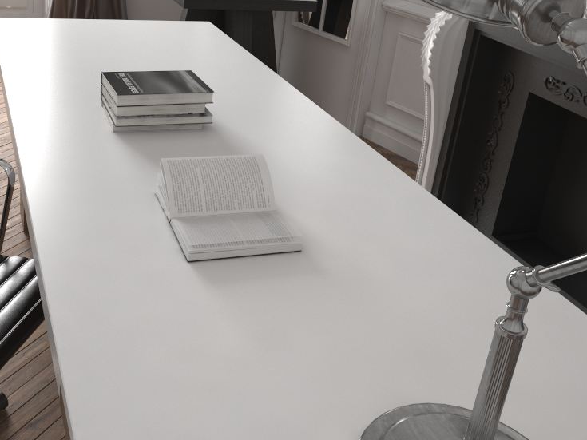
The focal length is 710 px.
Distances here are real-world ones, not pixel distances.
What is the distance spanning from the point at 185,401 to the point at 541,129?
2.37 m

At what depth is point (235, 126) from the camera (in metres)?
1.91

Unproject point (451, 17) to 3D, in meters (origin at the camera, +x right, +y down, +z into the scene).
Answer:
(0.66, -0.84, 2.88)

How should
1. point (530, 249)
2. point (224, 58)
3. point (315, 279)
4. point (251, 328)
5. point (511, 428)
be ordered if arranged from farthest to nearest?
point (530, 249) > point (224, 58) > point (315, 279) > point (251, 328) > point (511, 428)

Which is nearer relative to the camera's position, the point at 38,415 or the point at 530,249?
the point at 38,415

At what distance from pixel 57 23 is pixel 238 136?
125cm

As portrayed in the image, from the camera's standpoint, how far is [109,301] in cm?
115

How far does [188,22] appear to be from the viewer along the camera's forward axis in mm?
2935

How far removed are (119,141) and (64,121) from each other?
0.61 feet

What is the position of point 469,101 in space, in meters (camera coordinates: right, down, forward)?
(0.75, -0.51, 3.01)

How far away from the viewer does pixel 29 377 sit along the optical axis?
204cm

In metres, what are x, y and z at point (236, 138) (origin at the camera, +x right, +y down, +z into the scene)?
(-0.15, -0.21, 1.84)

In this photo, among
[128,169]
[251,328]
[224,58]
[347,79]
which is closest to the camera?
[251,328]

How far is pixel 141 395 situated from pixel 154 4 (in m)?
4.27

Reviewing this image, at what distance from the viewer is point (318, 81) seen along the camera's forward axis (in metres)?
4.24

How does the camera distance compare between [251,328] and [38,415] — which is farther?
[38,415]

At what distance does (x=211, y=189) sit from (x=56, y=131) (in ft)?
1.79

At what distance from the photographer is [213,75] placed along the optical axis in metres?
2.30

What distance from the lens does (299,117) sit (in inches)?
80.3

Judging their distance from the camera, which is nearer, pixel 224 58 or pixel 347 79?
pixel 224 58

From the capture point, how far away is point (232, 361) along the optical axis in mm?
1065

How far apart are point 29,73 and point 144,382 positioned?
142cm

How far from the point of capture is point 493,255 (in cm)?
146
